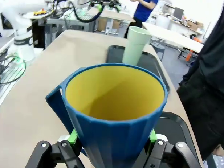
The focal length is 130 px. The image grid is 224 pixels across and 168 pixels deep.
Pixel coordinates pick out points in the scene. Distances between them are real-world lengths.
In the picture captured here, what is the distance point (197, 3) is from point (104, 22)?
3.369m

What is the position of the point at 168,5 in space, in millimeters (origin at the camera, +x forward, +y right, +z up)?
(3794, 2018, 2811)

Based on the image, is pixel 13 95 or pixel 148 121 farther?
pixel 13 95

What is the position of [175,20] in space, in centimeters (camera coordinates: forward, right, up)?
(325.4, 185.1, 187.3)

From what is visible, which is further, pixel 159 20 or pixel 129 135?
pixel 159 20

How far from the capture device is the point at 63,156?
0.261 ft

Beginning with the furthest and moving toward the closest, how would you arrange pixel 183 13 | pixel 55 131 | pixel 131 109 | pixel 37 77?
pixel 183 13
pixel 37 77
pixel 55 131
pixel 131 109

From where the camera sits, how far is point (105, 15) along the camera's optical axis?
4.702 ft

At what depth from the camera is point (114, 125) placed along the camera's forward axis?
0.213 ft

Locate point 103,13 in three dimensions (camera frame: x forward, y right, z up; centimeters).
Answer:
(156.1, -10.7, 93.3)

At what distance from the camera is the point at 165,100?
80 millimetres

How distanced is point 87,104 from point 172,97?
16.92 inches

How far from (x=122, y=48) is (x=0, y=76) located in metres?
0.707

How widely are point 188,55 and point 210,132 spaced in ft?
9.918

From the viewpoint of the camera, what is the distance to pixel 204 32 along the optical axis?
10.880 feet

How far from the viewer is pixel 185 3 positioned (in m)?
3.430

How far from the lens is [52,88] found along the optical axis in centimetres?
38.5

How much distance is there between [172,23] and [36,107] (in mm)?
4169

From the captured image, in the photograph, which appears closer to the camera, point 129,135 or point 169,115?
point 129,135

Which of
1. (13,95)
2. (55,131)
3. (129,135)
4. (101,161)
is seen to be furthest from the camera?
(13,95)

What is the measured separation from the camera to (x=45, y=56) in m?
0.515

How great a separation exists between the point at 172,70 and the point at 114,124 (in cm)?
278.9

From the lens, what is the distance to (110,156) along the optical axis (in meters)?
0.088
